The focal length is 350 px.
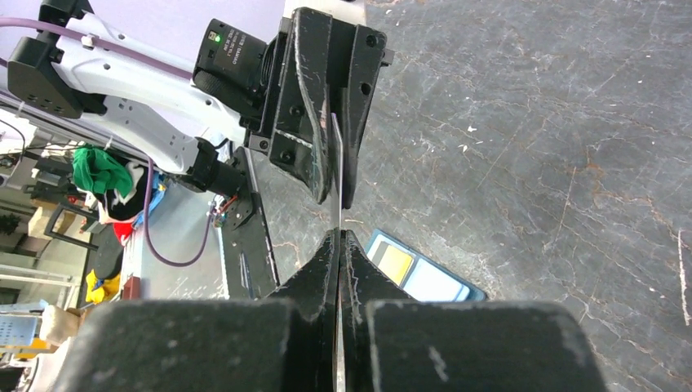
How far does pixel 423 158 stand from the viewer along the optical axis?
1.460 feet

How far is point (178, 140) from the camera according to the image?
565 millimetres

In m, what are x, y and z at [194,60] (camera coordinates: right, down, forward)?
(-0.344, -0.316, 0.807)

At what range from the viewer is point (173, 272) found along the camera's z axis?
0.78 metres

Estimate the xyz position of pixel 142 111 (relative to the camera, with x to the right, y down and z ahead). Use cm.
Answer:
(-28.0, -11.9, 48.6)

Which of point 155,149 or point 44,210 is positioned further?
point 44,210

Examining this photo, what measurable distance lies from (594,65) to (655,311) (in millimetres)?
233

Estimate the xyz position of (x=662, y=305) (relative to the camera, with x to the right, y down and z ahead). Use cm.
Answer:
(23.3, 7.9, 25.6)

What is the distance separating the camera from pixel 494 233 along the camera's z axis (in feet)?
1.16

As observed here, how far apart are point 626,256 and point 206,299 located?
0.63 m

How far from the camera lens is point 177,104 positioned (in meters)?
0.35

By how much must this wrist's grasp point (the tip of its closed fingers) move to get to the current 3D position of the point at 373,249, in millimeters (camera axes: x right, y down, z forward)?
(37, 47, 281)

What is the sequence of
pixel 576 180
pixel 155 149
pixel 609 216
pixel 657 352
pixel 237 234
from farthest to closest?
pixel 237 234, pixel 155 149, pixel 576 180, pixel 609 216, pixel 657 352

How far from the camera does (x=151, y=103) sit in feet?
1.18

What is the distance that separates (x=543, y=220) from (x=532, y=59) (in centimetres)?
19.0

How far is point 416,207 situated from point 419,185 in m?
0.03

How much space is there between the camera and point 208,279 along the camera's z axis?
0.68 m

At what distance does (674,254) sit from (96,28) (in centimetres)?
52.3

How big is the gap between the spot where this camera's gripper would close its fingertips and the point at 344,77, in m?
0.11

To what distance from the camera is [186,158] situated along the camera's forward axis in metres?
0.59

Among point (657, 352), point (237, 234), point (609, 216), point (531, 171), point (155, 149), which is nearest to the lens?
point (657, 352)

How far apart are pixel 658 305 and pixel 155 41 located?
915mm

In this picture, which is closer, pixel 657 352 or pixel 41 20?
pixel 657 352

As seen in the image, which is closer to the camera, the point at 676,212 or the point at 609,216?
the point at 676,212

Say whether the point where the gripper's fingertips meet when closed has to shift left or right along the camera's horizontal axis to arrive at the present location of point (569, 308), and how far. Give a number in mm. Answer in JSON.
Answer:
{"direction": "right", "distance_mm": 189}

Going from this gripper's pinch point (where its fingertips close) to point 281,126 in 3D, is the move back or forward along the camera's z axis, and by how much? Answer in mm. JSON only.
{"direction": "forward", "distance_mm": 80}

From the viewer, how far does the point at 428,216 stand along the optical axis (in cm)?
41.1
